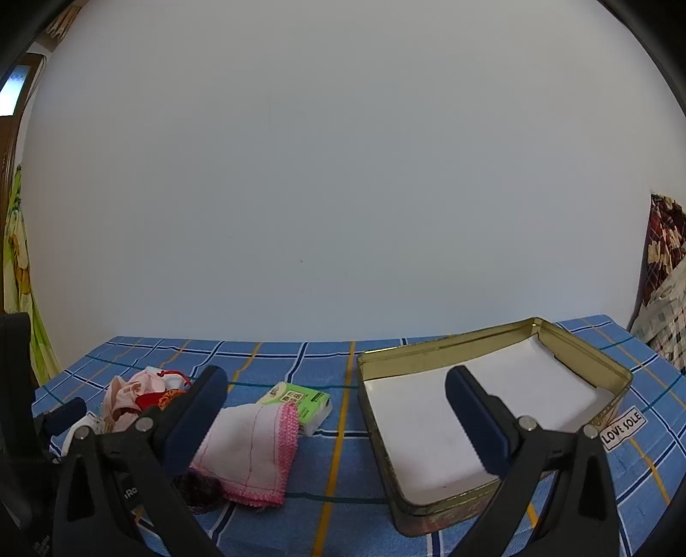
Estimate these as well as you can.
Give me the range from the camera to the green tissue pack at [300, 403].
approx. 9.7 inches

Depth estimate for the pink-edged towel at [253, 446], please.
approx. 7.3 inches

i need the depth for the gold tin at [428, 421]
approx. 8.7 inches

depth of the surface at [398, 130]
approx. 12.3 inches

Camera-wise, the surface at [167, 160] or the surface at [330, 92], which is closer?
the surface at [330, 92]

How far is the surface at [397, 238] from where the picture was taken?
approx. 14.3 inches

